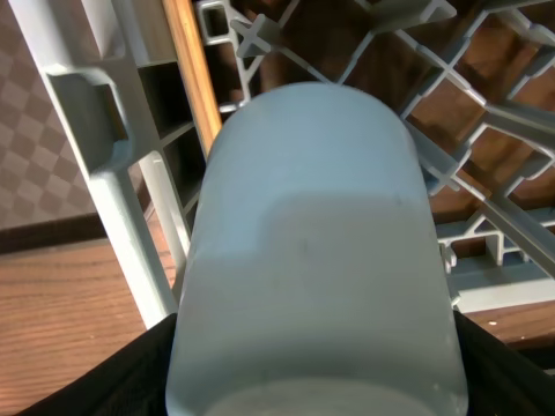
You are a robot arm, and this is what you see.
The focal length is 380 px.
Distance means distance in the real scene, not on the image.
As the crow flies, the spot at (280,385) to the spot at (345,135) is 59 millimetres.
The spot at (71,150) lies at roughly 220 millimetres from the camera.
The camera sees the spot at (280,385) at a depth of 63 millimetres.
